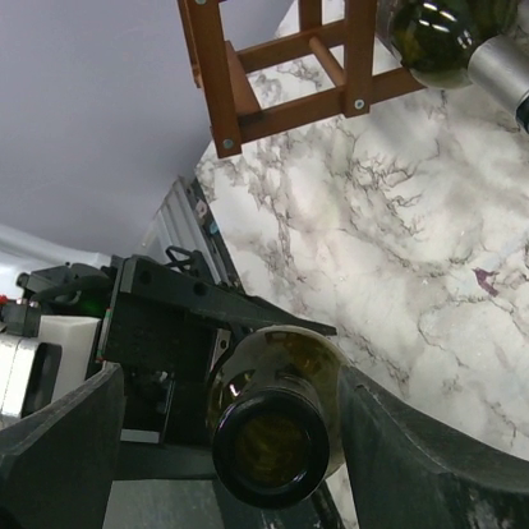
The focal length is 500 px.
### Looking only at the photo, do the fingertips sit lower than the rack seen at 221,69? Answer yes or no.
Yes.

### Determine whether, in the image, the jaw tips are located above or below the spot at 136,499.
In the image, the jaw tips are above the spot at 136,499.

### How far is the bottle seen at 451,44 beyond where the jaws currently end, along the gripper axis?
About 243 millimeters along the axis.

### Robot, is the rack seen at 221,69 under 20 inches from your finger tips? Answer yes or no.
yes

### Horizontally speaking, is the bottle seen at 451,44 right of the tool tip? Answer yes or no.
yes

